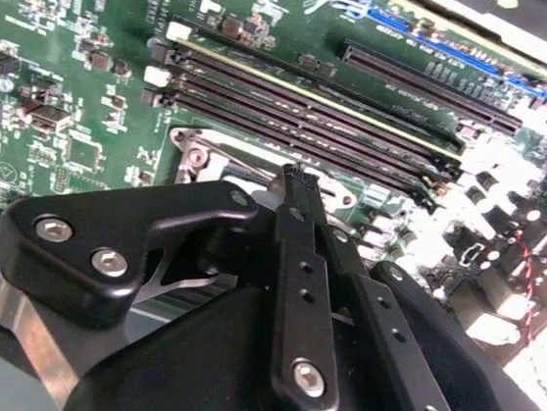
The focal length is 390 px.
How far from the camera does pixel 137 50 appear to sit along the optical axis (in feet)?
0.583

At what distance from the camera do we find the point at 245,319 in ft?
0.258

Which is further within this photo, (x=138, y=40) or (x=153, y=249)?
(x=138, y=40)

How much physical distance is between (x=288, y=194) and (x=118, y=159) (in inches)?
4.44

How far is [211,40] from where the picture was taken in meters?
0.167

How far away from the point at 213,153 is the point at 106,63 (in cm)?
6.4

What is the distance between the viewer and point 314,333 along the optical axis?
72mm

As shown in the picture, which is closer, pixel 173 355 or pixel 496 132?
pixel 173 355

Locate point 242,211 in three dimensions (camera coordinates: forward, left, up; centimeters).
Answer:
(10.7, 0.9, -0.2)

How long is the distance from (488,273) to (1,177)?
0.283 meters

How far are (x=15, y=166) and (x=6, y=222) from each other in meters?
0.170

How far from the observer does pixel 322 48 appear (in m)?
0.175

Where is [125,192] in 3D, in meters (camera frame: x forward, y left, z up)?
(0.091, 0.035, 0.003)

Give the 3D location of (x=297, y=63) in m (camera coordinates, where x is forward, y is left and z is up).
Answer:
(0.179, -0.011, 0.065)

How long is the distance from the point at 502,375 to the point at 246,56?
0.463 ft

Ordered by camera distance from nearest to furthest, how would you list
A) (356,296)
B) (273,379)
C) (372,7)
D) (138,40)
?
(273,379), (356,296), (372,7), (138,40)

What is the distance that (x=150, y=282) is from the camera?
9.4 centimetres

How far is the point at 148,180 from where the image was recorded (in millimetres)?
209

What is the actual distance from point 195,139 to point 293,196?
0.079 meters

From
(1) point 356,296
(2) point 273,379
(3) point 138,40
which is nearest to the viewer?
(2) point 273,379

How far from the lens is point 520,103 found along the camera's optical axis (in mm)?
185

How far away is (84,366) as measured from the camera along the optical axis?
0.206 ft

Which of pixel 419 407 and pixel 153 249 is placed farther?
pixel 153 249
